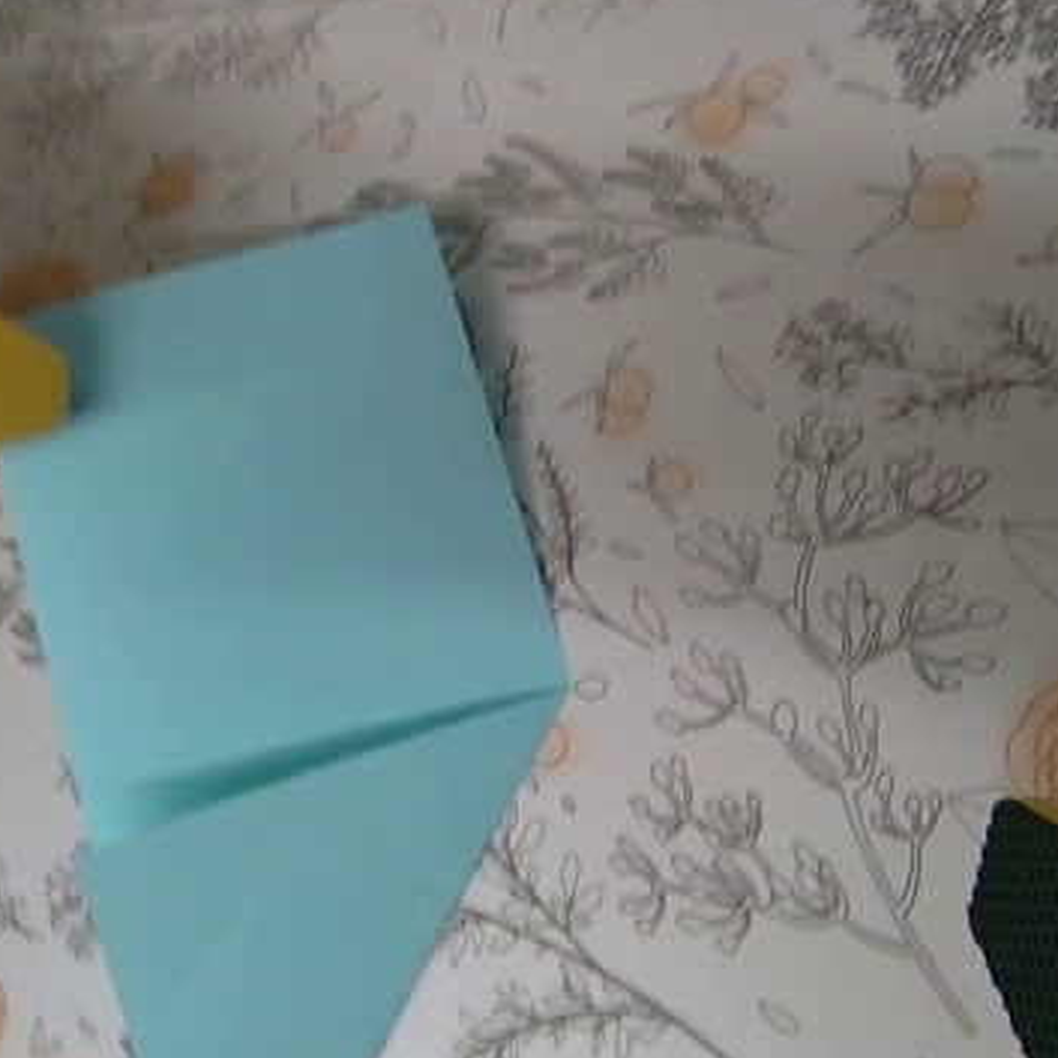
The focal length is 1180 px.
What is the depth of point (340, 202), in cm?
27.5
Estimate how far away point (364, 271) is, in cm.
24.1
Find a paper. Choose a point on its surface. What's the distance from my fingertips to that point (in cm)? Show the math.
Where the fingertips would meet: at (410, 861), depth ≈ 9.3 cm
Paper: at (304, 642), depth ≈ 23.0 cm
Ahead = object depth - fingertip depth = 23.0 - 9.3 = 13.7 cm
Right of the fingertips ≈ -1.9 cm
Down from the fingertips ≈ 0.9 cm
Distance = √(ahead² + right² + down²) = √(13.7² + (-1.9)² + 0.9²) = 13.9 cm
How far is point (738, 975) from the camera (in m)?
0.195
